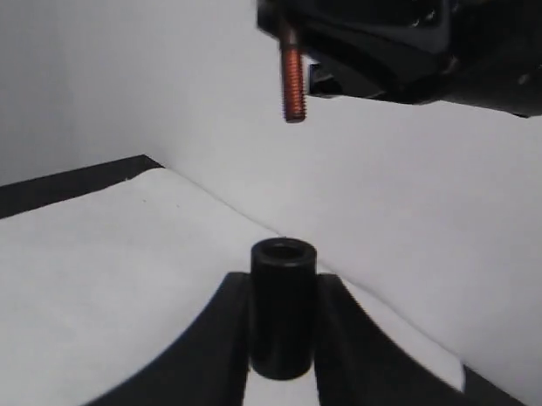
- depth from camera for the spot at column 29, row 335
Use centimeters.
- That's 41.0 centimeters.
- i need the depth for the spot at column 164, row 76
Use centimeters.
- 71.6 centimeters or so.
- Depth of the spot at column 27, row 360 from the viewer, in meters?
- I'd estimate 0.389 meters.
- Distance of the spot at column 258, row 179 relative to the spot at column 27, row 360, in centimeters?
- Just about 40.7 centimeters.
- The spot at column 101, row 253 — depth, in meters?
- 0.543 meters or so.
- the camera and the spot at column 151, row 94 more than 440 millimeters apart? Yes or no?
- yes
